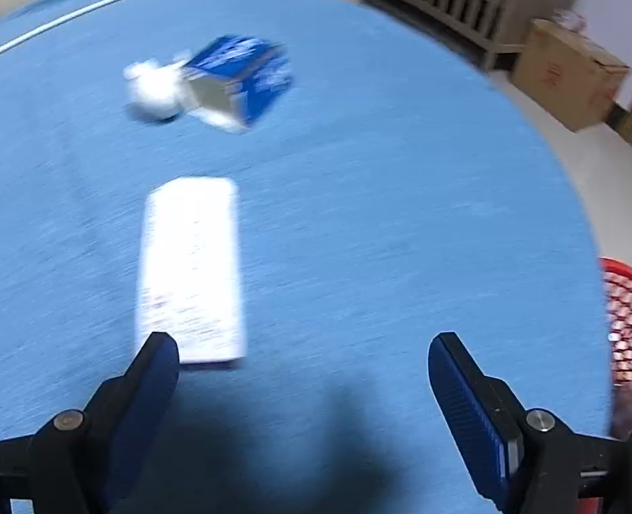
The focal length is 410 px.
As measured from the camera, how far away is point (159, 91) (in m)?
0.272

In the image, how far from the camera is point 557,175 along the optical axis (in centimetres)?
31.8

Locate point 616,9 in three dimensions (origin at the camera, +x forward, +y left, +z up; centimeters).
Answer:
(139.7, -158.3, 123.3)

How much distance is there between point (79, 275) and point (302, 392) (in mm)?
140

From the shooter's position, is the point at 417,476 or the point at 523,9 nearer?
the point at 417,476

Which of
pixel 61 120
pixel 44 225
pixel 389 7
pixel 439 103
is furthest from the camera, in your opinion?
pixel 389 7

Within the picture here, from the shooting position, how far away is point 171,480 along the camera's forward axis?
0.151 metres

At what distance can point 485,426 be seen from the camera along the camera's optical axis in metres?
0.075

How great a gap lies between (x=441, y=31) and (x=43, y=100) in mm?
2168

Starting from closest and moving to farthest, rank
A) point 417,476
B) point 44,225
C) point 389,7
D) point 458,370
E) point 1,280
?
point 458,370, point 417,476, point 1,280, point 44,225, point 389,7

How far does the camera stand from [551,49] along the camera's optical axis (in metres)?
1.498

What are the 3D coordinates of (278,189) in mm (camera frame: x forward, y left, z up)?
(264, 24, 44)

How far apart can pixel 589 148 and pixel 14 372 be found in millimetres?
2061

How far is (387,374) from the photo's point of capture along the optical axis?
0.644 feet

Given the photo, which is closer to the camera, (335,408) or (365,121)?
(335,408)

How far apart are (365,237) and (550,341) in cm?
13.3

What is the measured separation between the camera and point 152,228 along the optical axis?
0.207m

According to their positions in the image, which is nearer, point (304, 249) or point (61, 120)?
point (304, 249)

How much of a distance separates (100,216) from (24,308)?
0.077 meters

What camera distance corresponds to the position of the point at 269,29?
427 mm

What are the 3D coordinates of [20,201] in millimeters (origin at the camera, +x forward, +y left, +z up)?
(231, 207, 35)

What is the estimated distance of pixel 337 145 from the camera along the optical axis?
29.9 centimetres

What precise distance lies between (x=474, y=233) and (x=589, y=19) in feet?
7.401
